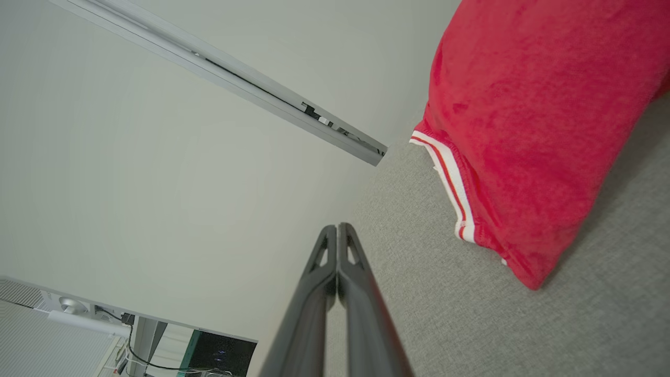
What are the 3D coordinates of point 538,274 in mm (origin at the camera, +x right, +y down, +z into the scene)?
(116, 37, 143)

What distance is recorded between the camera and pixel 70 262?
0.83 metres

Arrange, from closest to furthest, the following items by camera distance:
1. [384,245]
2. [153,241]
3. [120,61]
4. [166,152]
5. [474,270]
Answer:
[474,270] → [384,245] → [120,61] → [166,152] → [153,241]

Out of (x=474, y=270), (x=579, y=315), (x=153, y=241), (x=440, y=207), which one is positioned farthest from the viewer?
(x=153, y=241)

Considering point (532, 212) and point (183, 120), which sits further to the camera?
point (183, 120)

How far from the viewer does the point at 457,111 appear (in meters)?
0.20

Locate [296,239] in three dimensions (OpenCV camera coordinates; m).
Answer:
(-0.124, 0.094, 0.826)

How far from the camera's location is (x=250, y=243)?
0.83 m

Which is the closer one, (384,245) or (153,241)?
(384,245)

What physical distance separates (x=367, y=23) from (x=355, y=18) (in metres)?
0.03

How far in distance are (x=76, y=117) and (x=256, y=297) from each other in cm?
73.8

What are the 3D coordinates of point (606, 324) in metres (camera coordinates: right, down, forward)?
(0.124, 0.053, 0.111)

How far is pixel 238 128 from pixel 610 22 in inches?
26.34

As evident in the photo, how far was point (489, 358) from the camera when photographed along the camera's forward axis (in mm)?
150

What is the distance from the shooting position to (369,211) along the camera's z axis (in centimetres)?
36.4

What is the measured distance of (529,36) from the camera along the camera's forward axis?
0.528 feet

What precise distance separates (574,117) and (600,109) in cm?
1.1

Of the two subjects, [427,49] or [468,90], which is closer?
[468,90]

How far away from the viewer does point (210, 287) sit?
91.5 cm

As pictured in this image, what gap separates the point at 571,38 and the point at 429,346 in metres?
0.21

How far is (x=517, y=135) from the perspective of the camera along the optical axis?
0.16 m

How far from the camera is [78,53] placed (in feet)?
1.82

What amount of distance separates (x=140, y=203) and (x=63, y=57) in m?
0.39
